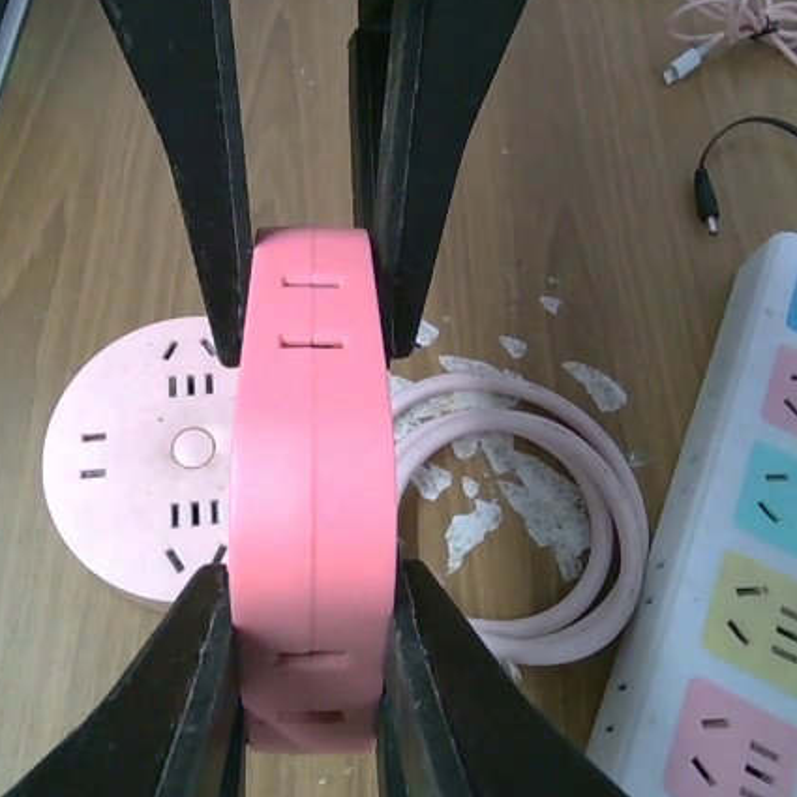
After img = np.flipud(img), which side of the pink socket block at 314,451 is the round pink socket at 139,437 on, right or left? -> left
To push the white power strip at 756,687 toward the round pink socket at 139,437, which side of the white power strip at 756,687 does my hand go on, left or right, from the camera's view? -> right
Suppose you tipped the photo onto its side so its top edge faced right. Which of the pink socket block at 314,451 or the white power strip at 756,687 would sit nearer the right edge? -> the pink socket block
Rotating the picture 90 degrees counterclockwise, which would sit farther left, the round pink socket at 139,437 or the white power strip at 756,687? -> the round pink socket
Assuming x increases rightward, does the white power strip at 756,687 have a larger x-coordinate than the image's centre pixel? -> yes
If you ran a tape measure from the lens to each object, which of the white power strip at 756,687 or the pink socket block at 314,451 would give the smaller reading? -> the pink socket block
